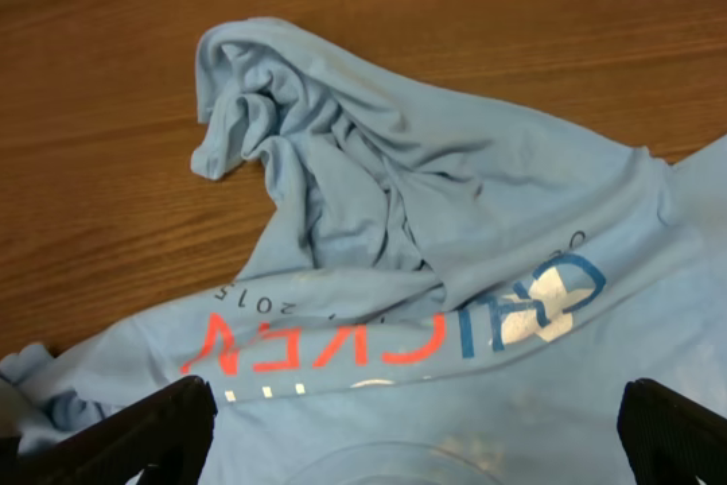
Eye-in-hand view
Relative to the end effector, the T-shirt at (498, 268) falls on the right.
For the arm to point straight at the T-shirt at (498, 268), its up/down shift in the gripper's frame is 8.2 cm down.
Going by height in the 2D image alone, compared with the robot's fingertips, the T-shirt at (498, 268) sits higher.
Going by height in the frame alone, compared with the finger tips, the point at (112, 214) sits higher.
